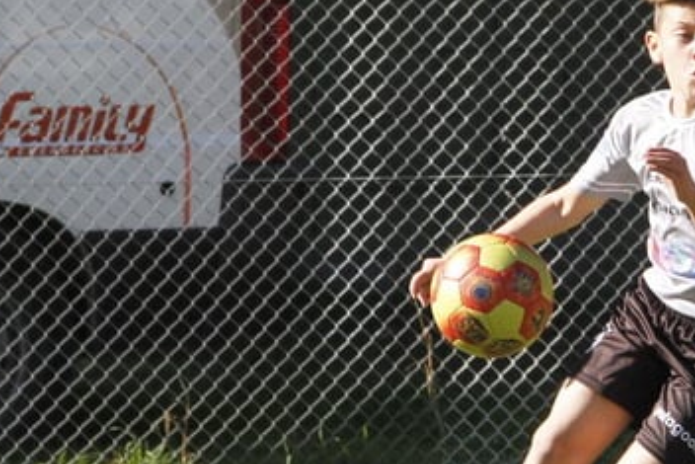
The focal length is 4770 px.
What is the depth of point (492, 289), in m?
11.500
